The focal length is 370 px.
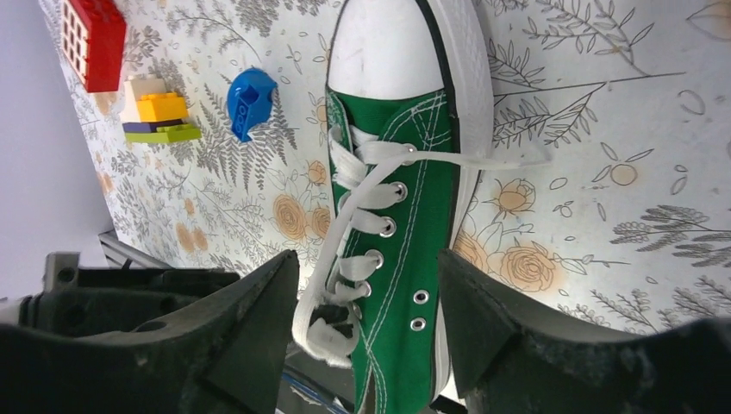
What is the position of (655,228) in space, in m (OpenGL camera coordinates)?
(0.121, -0.007, -0.155)

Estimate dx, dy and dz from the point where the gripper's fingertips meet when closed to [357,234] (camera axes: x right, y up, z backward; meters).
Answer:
(-0.005, 0.007, -0.029)

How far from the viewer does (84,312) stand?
14.6 cm

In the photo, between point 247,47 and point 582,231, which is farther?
point 247,47

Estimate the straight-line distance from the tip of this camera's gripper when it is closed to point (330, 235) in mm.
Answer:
42

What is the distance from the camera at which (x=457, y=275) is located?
112mm

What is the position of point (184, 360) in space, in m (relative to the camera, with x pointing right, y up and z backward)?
(-0.028, -0.023, -0.057)

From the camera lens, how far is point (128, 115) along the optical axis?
36.6 cm

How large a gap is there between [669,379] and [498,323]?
0.134 feet

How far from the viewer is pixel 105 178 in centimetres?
57.1

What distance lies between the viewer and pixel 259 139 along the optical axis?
11.83 inches

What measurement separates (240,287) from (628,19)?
6.58 inches

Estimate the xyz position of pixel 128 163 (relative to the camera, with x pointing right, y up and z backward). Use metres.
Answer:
(-0.320, 0.064, -0.492)

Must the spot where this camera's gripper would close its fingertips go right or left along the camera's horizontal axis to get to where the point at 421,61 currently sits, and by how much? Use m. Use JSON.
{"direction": "right", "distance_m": 0.023}

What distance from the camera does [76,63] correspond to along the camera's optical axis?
40.3cm

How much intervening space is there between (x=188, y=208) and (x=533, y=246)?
370mm

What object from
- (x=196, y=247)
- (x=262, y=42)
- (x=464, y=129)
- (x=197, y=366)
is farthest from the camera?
(x=196, y=247)

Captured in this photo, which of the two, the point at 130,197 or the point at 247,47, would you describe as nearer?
the point at 247,47

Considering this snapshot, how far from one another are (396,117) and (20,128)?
0.703 meters

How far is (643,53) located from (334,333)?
6.90 inches

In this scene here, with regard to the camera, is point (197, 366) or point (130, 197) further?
point (130, 197)

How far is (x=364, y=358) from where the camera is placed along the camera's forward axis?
0.203 metres

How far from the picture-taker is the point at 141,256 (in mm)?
577

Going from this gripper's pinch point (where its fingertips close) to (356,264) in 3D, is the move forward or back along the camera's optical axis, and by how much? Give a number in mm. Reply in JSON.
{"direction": "forward", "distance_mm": 28}

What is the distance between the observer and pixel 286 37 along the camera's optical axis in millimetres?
248

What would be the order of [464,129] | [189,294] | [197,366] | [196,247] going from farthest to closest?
[196,247]
[189,294]
[464,129]
[197,366]

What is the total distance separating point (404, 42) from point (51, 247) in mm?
750
